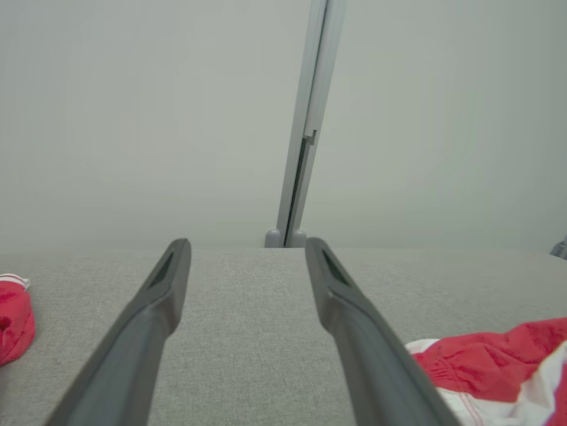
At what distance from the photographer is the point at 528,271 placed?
50.6cm

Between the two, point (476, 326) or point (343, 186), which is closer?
point (476, 326)

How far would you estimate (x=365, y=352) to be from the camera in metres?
0.07

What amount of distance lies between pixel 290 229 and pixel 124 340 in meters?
0.76

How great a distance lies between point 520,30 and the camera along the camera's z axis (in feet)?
2.38

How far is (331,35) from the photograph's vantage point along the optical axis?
24.85 inches

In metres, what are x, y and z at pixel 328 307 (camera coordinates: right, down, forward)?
(0.013, 0.027, 0.083)

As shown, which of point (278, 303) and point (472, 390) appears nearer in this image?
point (472, 390)

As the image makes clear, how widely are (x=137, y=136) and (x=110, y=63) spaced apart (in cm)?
14.4

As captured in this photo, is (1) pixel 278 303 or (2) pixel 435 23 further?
(2) pixel 435 23

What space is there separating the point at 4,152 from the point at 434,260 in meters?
0.85

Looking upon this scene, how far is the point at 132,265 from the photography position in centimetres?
35.7

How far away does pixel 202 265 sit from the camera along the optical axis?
38.1 cm

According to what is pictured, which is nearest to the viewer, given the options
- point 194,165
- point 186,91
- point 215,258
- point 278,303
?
point 278,303

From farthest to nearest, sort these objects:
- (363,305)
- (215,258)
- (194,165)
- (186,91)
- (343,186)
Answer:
1. (343,186)
2. (194,165)
3. (186,91)
4. (215,258)
5. (363,305)

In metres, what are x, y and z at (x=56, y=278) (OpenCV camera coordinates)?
(-0.264, 0.076, 0.308)

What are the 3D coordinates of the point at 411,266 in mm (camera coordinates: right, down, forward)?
(193, 81, 454)

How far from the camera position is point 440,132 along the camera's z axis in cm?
78.8

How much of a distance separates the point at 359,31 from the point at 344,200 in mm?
390

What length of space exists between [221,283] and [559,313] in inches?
17.17

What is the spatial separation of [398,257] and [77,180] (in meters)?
0.67

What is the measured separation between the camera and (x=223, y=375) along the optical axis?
22.8 cm

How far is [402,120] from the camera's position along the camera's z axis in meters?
0.75
